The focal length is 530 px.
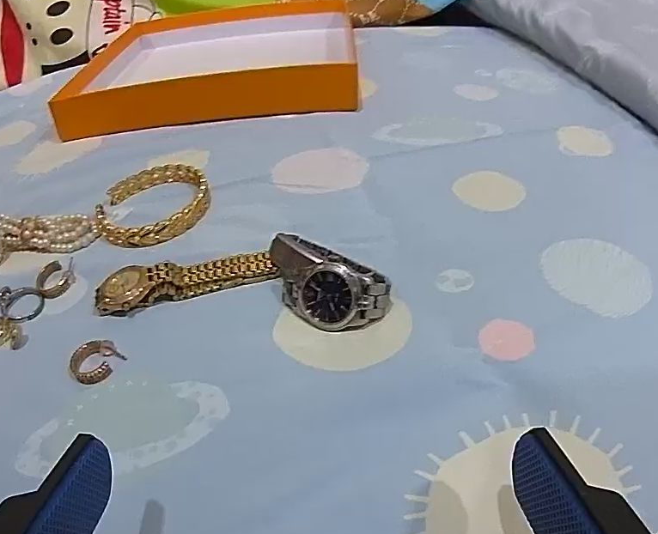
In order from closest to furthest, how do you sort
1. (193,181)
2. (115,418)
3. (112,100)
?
(115,418) → (193,181) → (112,100)

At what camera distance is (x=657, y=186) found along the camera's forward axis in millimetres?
243

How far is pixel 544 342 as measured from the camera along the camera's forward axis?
172 millimetres

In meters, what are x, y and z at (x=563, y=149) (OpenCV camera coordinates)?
(0.131, -0.067, 0.274)

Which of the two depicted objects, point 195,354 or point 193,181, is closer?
point 195,354

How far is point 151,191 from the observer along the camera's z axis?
26.4cm

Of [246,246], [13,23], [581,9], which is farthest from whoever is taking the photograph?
[13,23]

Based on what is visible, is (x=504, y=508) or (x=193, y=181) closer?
(x=504, y=508)

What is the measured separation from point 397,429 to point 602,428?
65 mm

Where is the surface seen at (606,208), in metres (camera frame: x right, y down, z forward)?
(0.132, -0.029, 0.230)

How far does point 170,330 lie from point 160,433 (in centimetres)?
4.6

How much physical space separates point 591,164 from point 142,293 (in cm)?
23.3

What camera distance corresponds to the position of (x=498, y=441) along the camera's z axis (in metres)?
0.145

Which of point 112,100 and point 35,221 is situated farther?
point 112,100

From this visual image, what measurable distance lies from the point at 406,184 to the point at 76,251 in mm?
161

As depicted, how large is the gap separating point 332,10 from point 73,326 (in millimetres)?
392

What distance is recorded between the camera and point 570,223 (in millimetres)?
222

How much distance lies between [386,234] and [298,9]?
33.7cm

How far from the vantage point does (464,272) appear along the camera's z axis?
20.2 centimetres

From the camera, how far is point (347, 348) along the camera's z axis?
0.177 m

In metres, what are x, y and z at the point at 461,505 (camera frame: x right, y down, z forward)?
(0.036, 0.064, 0.131)

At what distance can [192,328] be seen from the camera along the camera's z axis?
18.8cm

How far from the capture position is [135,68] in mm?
427
